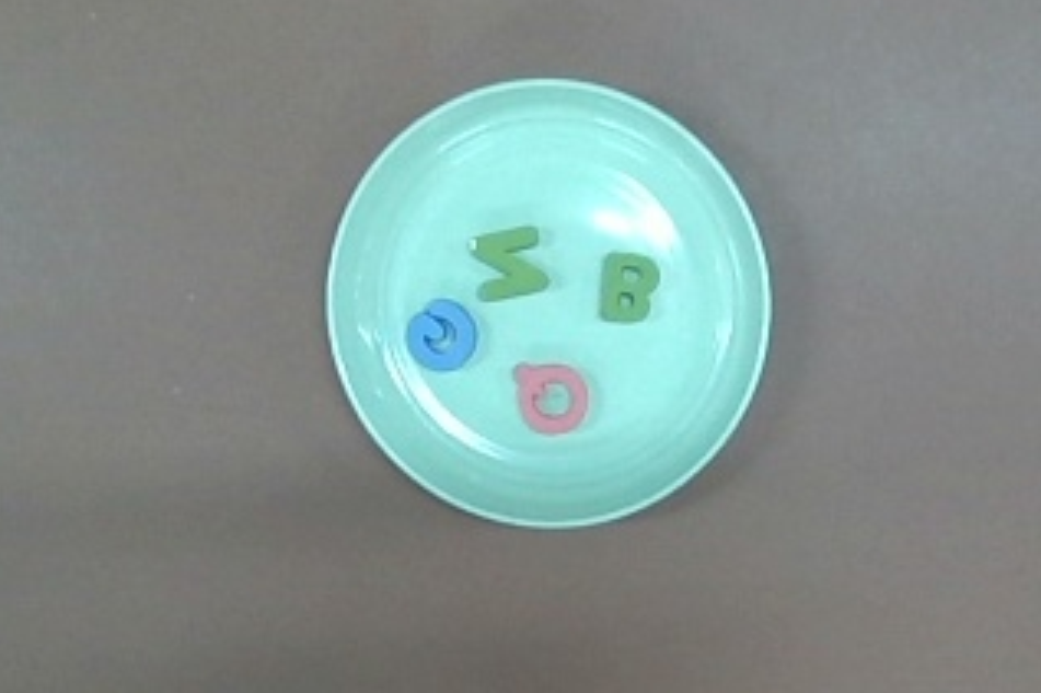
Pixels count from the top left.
* **the mint green plate_width (inches):** 7.8
* **camera range to the mint green plate (inches):** 23.1
